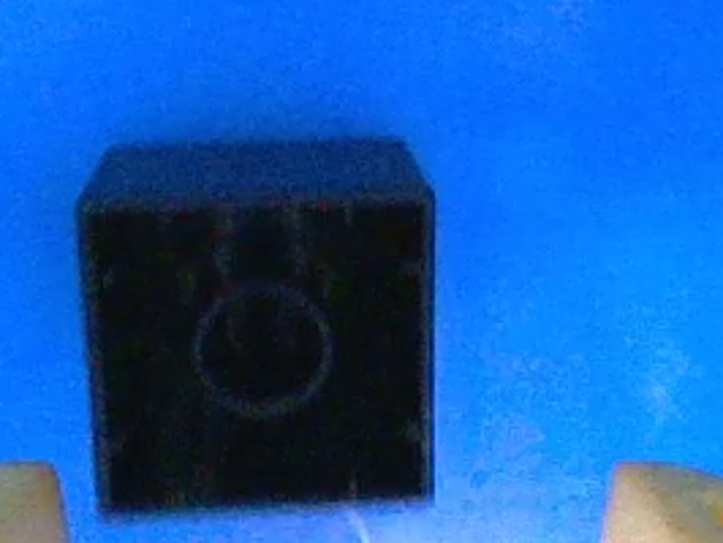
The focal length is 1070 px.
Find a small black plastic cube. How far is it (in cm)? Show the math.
Position in the image: (251, 270)
Edges: (87, 331), (431, 315)
Apparent size = √((431 − 87)² + (331 − 315)²) = 344 px
Physical size ≈ 3.2 cm
Distance from the camera = focal length × physical size ÷ apparent size = 1070 × 3.2 ÷ 344 = 10.0 cm
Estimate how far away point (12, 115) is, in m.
0.12
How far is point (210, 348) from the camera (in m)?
0.10
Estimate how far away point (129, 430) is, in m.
0.10
